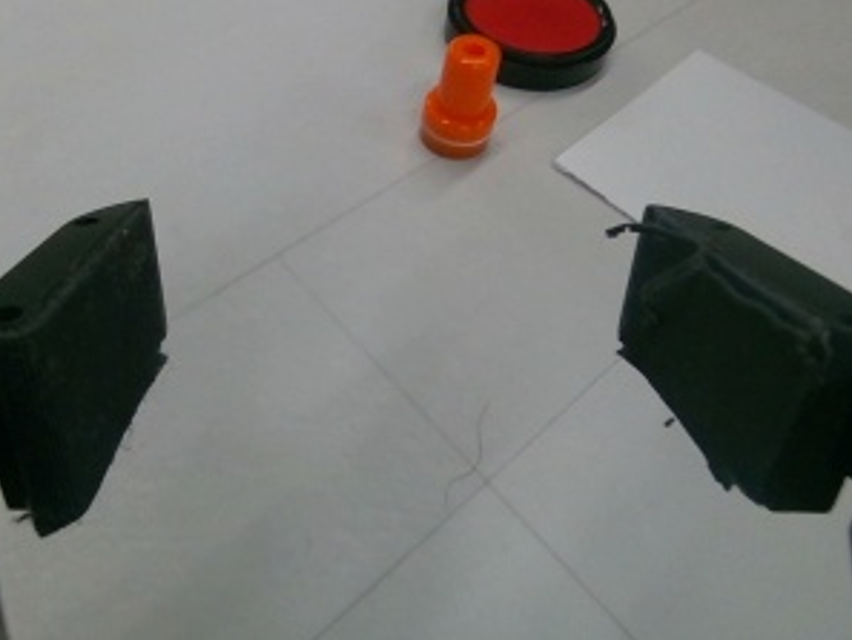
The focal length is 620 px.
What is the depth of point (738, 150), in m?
0.231
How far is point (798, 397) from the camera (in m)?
0.071
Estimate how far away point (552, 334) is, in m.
0.184
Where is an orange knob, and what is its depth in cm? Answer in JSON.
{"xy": [460, 104], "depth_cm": 20.9}
